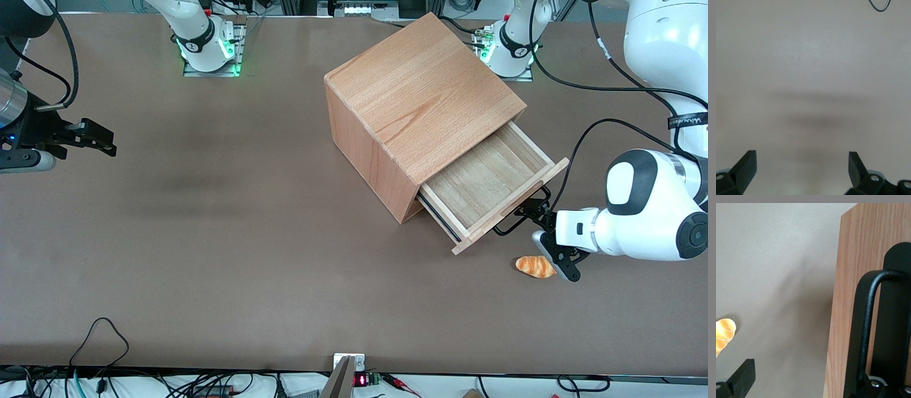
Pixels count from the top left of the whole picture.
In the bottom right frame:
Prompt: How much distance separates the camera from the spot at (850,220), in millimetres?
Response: 181

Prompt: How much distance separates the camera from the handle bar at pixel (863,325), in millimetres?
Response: 103

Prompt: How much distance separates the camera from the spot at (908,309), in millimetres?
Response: 106

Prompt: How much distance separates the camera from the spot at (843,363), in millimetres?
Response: 168

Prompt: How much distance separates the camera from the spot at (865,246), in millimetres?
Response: 154

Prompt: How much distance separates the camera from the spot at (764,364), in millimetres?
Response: 350

